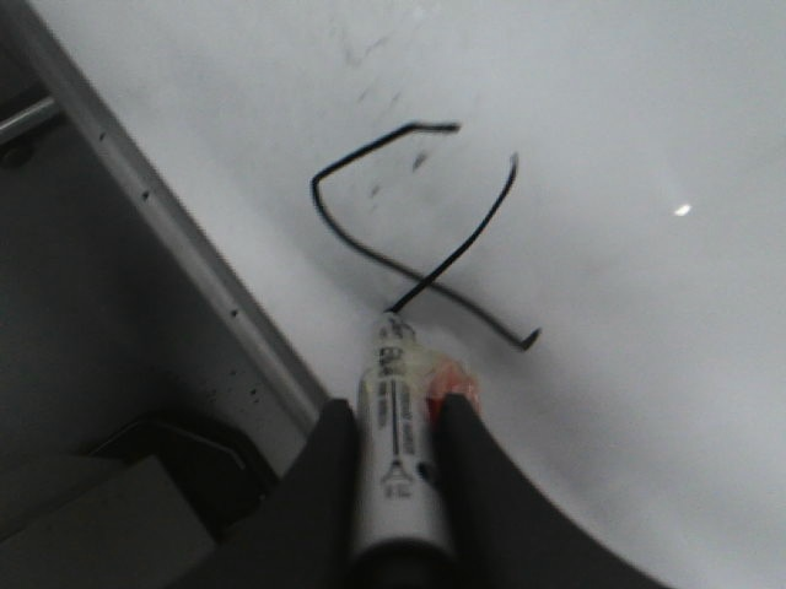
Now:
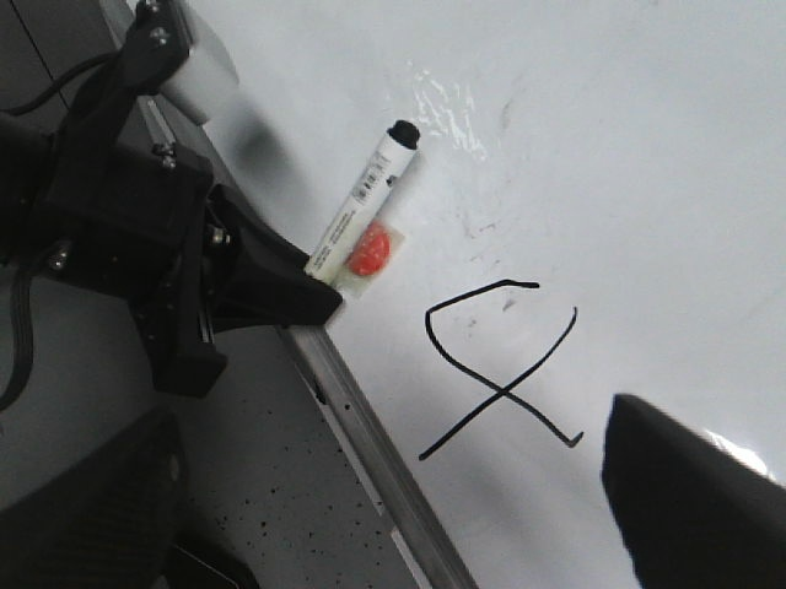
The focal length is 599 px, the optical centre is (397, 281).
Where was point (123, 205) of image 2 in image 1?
moved
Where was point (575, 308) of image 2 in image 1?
[514, 156]
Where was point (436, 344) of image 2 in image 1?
[331, 224]
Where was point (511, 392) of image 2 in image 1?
[436, 281]
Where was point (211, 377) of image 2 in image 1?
moved
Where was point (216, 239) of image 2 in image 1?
moved
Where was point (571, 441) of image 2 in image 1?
[523, 342]
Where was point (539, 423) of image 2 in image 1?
[477, 321]
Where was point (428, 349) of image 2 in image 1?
[321, 231]
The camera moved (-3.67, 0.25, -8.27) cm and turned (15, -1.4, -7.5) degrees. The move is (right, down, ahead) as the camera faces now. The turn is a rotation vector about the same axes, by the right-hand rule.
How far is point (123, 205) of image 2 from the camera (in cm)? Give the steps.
In image 1: it moved, so can't triangulate
Depth ≈ 22.5 cm
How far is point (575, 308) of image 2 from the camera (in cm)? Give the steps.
In image 1: (514, 156)
Lens distortion: small
With the camera's turn undone = (514, 156) rotated by (-15, 1.4, 7.5) degrees = (532, 331)
Disparity in x = 532 - 575 = -43 px
Pixels from centre = 532 - 397 = 135 px
Depth = (focal length × move right - pixels from centre × move ahead) / disparity = (599 × (-3.67) - 135 × (-8.27)) / (-43) = (-2198.33 - (-1116.45)) / (-43) = -1081.88 / (-43) = 25.2 cm
